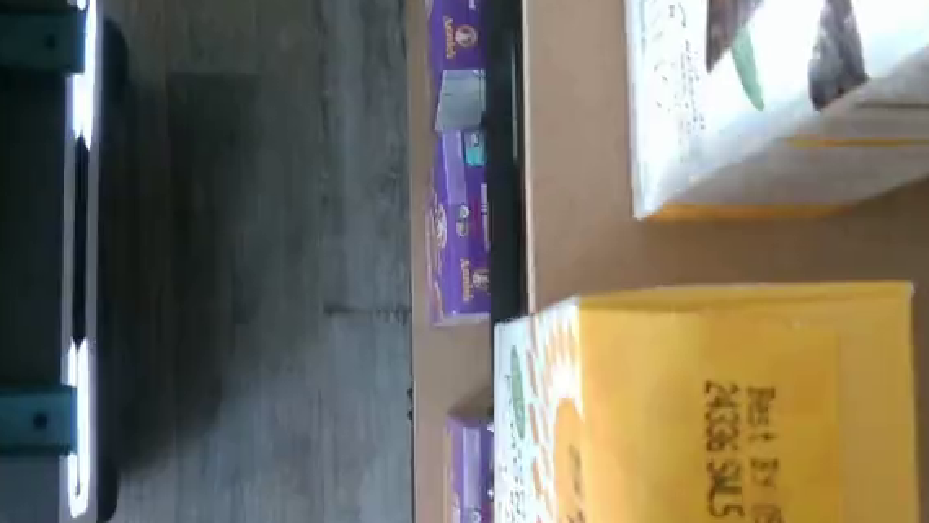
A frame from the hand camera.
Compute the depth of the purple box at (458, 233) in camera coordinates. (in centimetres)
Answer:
73 cm.
